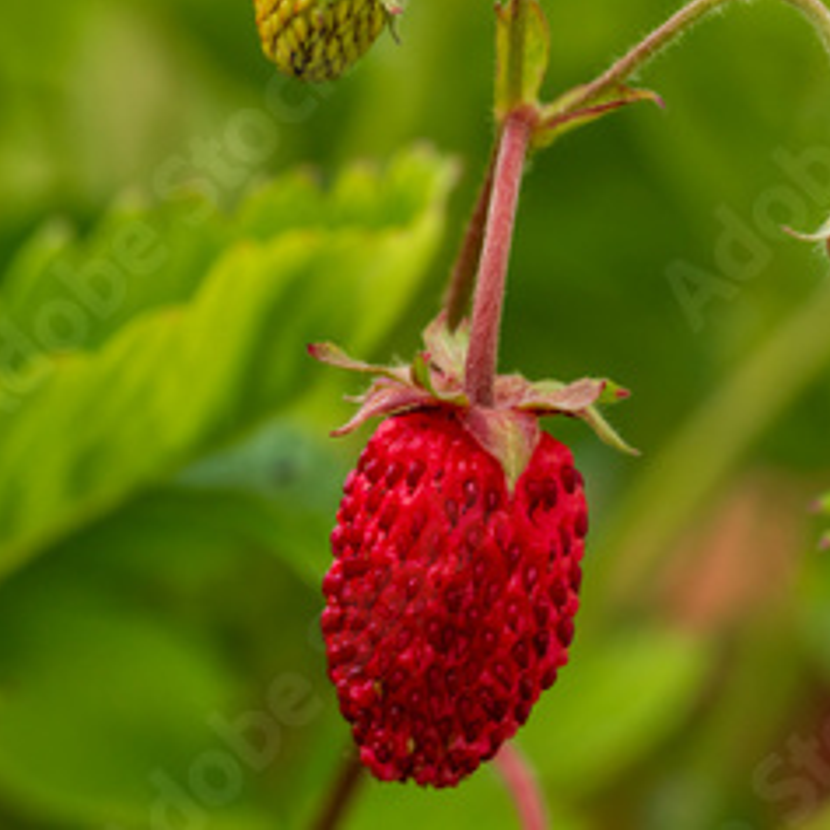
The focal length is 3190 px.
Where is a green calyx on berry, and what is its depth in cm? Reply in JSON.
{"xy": [478, 418], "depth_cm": 13.5}
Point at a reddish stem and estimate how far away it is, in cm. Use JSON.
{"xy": [495, 253], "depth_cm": 13.0}
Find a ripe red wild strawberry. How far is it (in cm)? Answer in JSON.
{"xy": [450, 593], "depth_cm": 13.5}
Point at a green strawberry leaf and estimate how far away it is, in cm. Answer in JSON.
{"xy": [22, 393], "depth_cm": 16.0}
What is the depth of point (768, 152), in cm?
23.2
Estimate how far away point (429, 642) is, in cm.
13.5
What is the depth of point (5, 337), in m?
0.172
